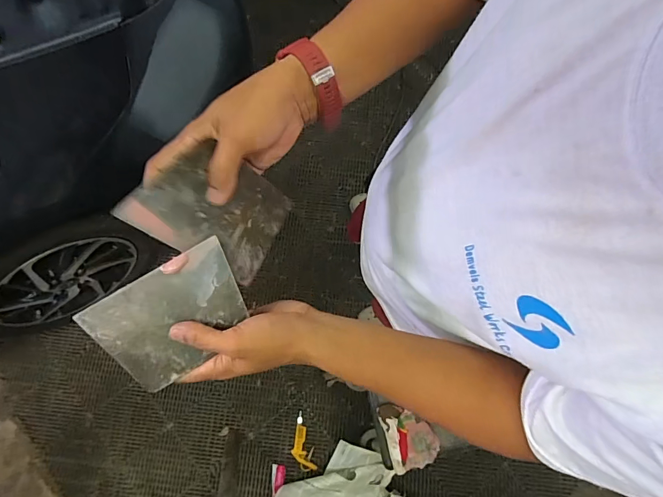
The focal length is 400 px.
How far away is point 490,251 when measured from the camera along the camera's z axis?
0.291 meters

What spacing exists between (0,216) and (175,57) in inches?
23.24

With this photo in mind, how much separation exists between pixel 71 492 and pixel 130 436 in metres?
0.255

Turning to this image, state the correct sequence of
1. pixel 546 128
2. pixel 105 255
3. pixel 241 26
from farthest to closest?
pixel 105 255
pixel 241 26
pixel 546 128

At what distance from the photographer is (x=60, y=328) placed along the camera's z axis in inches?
55.78

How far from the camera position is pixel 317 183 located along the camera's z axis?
5.275ft

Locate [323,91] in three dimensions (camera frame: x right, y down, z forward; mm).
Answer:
(-7, -140, 362)

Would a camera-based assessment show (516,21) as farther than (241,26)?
No

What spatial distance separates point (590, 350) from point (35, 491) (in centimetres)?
178.1

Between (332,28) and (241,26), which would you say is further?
(241,26)

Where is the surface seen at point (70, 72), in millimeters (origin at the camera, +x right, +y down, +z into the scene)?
(-616, -414, 954)

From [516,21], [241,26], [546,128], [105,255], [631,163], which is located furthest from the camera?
[105,255]

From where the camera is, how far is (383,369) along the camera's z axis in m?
0.380

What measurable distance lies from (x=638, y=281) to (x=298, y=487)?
1.321 metres

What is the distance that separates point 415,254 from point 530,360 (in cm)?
14.4

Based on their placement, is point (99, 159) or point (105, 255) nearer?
point (99, 159)

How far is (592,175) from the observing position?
21.4cm

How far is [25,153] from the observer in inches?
40.23

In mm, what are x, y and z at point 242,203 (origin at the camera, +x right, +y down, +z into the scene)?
(-85, -43, 386)

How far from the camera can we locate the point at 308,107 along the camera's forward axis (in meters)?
0.371

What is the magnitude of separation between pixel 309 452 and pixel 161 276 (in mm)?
1198

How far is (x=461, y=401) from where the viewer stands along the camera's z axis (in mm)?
371

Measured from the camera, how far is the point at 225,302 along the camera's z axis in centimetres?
38.5
